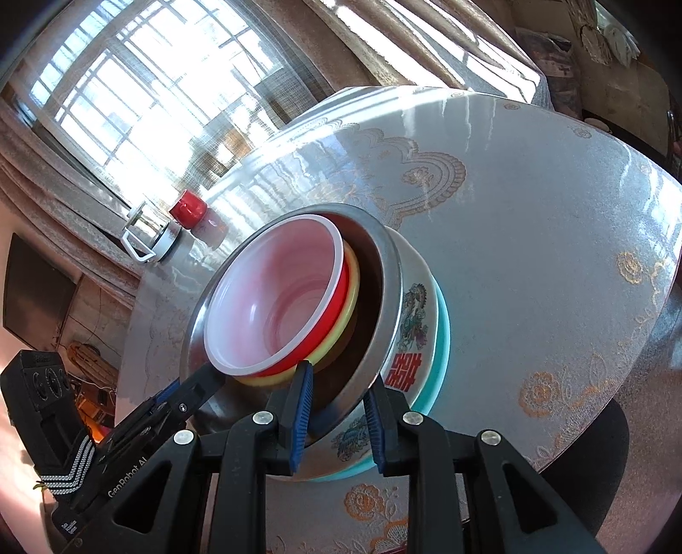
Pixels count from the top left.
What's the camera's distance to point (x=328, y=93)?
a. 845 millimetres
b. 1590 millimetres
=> a.
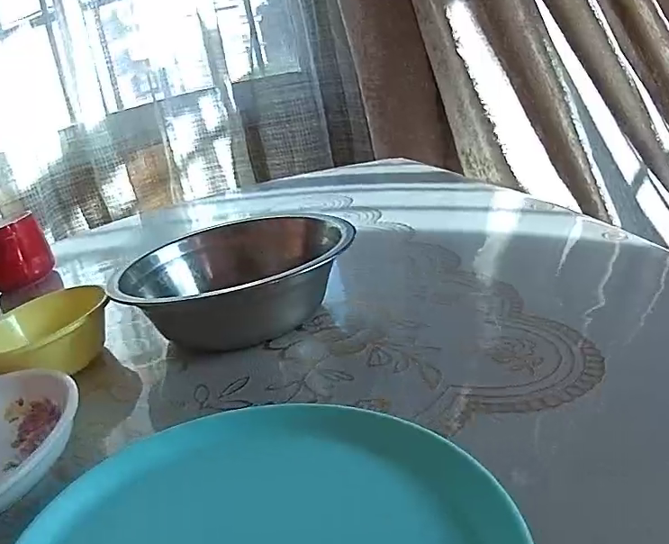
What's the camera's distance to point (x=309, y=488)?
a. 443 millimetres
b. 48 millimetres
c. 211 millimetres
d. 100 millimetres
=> c.
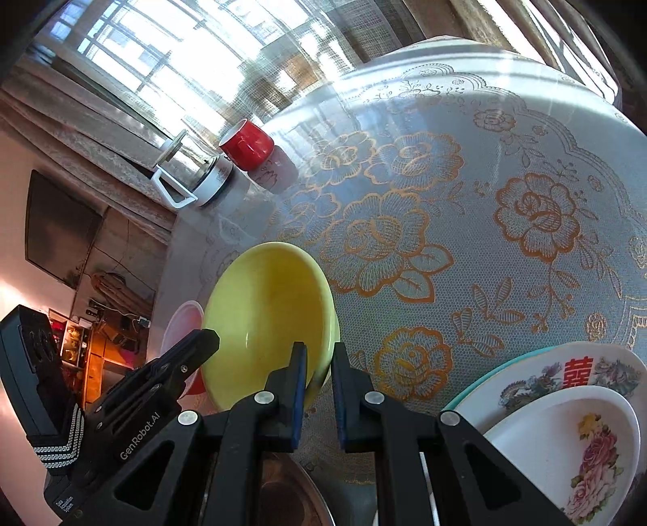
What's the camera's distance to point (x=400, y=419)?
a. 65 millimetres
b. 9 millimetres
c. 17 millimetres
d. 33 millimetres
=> a.
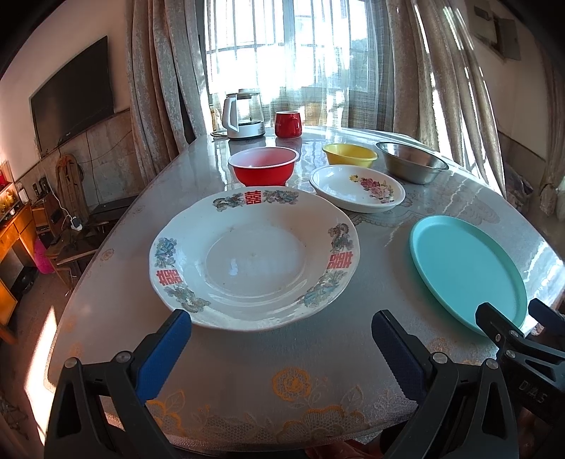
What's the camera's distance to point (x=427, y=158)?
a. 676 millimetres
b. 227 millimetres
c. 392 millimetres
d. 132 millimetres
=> c.
